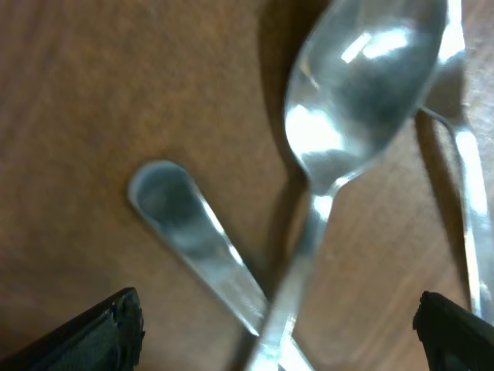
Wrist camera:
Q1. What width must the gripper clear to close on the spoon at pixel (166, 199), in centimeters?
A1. 1.8 centimeters

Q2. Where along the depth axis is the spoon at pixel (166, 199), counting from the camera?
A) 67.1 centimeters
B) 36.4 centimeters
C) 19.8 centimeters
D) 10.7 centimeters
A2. D

